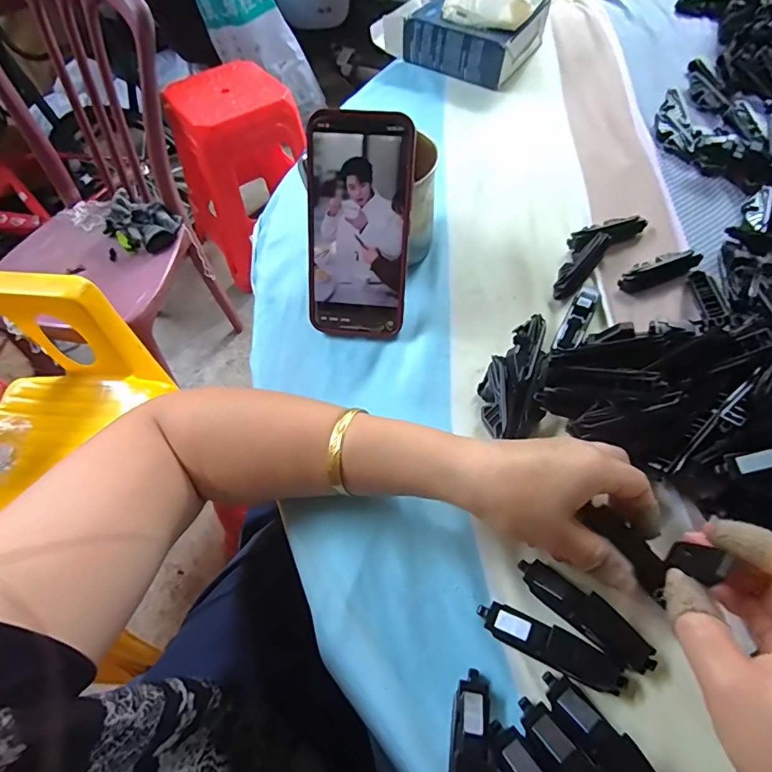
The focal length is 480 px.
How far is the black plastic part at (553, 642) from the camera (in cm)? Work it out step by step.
Edges: (478, 607), (627, 685)
Real span ~ 9.3 cm
Span in the image = sqrt((627 - 478)**2 + (685 - 607)**2) = 168 px
Distance = focal length * real span / span in the image = 480 * 9.3 / 168 = 26.6 cm
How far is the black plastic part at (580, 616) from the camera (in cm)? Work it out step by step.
Edges: (522, 560), (654, 668)
Real span ~ 9.8 cm
Span in the image = sqrt((654 - 522)**2 + (668 - 560)**2) = 171 px
Distance = focal length * real span / span in the image = 480 * 9.8 / 171 = 27.5 cm
